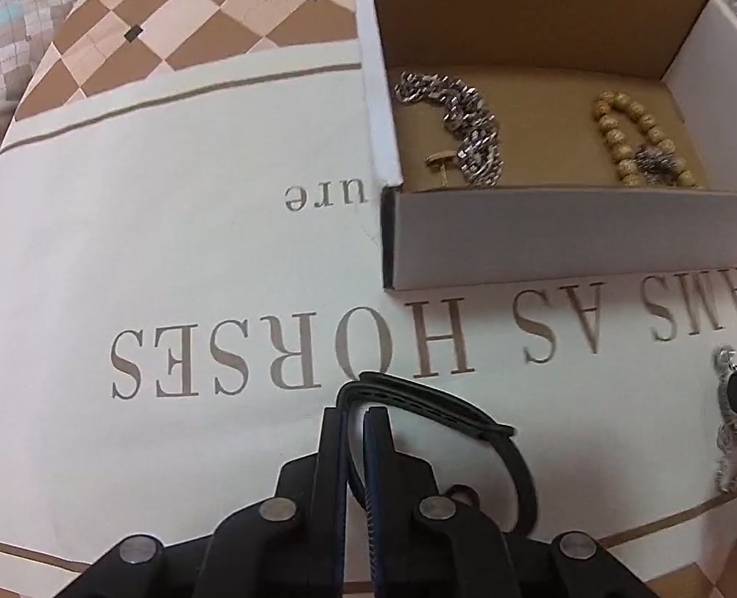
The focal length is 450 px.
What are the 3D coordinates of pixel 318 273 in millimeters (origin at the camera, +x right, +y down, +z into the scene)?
(-19, -10, 171)

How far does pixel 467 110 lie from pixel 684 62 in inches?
5.26

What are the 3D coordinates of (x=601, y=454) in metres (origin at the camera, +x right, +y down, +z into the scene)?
(0.088, 0.058, 0.146)

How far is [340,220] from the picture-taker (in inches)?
7.00

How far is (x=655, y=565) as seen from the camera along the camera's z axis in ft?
0.43

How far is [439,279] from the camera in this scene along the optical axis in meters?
0.16

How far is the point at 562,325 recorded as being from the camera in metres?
0.16

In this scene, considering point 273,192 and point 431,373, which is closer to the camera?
point 431,373

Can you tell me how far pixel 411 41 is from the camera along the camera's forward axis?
7.23 inches

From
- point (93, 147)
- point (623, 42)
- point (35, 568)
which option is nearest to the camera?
point (35, 568)

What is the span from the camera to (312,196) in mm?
182

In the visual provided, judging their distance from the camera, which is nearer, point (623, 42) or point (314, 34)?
point (623, 42)

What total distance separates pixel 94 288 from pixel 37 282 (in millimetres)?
39

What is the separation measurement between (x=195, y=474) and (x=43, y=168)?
0.613 feet

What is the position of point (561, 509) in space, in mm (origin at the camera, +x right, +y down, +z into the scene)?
(71, 76, 141)

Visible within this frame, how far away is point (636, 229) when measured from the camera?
0.12 meters

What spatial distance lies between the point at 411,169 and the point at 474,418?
0.10m

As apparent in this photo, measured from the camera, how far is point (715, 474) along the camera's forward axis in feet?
0.46

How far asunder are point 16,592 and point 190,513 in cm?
11.4

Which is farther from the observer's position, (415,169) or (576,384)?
(415,169)

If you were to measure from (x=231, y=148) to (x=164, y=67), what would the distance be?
84 mm

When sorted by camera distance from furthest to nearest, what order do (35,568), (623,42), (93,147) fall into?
(93,147)
(623,42)
(35,568)

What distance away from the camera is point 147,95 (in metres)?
0.21
